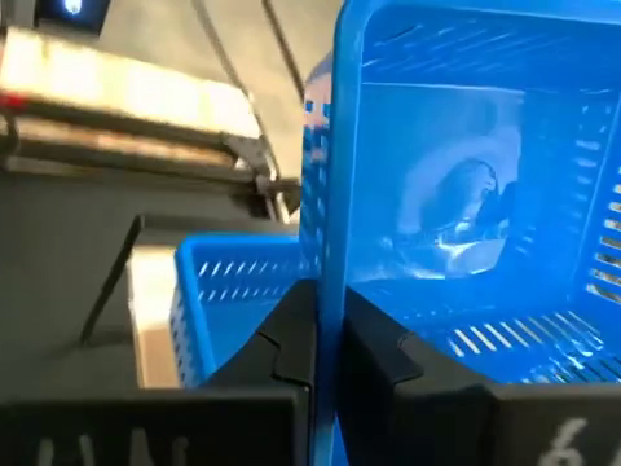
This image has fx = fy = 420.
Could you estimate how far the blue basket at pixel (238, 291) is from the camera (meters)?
0.219
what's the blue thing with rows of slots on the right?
it's a plastic basket.
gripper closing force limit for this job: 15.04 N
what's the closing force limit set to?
it's set to 15.04 N.
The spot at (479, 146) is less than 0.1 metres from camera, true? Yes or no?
No.
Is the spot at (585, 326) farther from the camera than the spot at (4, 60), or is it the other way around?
spot at (4, 60)
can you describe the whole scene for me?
a dark gripper is holding the rim of a blue plastic basket with slotted sides, and there's something clear and shiny inside it. another blue basket sits behind it on the left. the background is blurry, with dark grey surfaces, a pale floor and some light-coloured bars or panels.
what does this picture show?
it's a close-up of a black gripper with its fingers at the edge of a blue plastic basket, with another blue basket behind.
